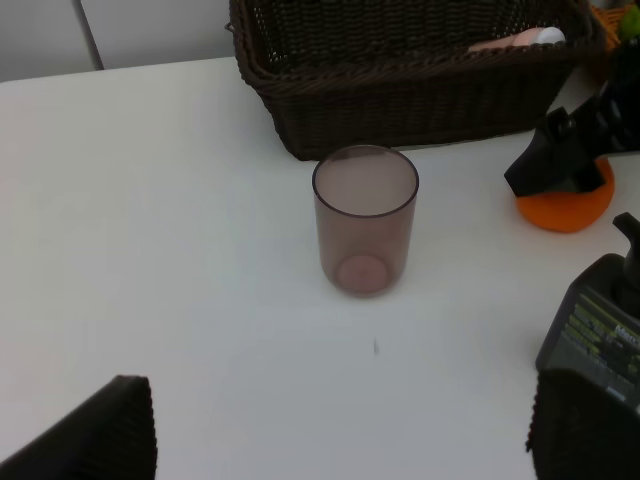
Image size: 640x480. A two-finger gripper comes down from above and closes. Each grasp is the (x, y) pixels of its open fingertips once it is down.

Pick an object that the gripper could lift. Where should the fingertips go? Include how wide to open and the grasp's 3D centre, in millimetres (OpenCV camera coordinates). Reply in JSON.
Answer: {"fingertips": [[298, 207], [430, 211]], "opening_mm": 90, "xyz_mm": [30, -19, 413]}

